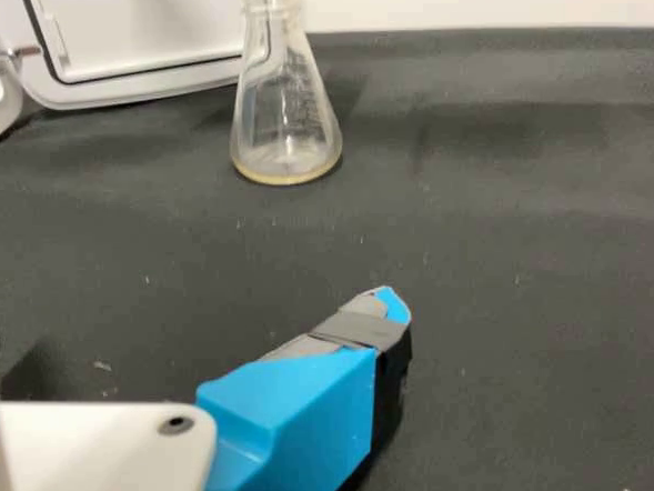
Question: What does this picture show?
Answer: A blue gripper finger wrapped with dark tape reaches over a black surface, with a clear glass flask and part of a white object in the background.

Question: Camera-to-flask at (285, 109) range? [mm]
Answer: 309 mm

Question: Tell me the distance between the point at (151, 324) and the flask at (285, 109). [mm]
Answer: 157 mm

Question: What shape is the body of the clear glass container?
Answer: It is conical, with a wide base that narrows toward the neck.

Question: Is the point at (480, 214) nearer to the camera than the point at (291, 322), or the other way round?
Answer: the point at (291, 322)

